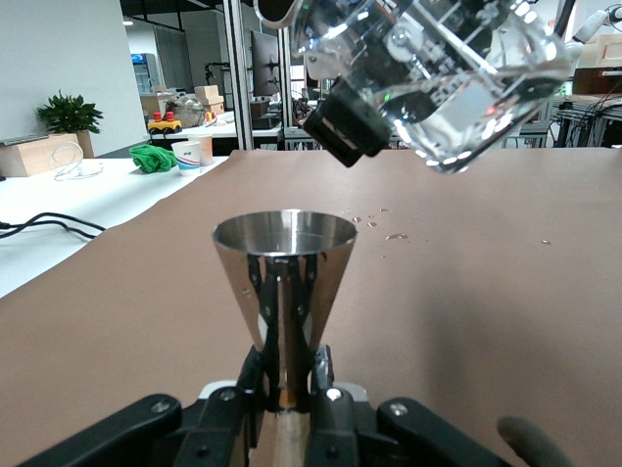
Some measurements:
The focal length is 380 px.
pixel of the steel cup: (285,281)
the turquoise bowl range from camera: not in the image
the spot at pixel (443,347) depth from viewpoint: 33.6 centimeters
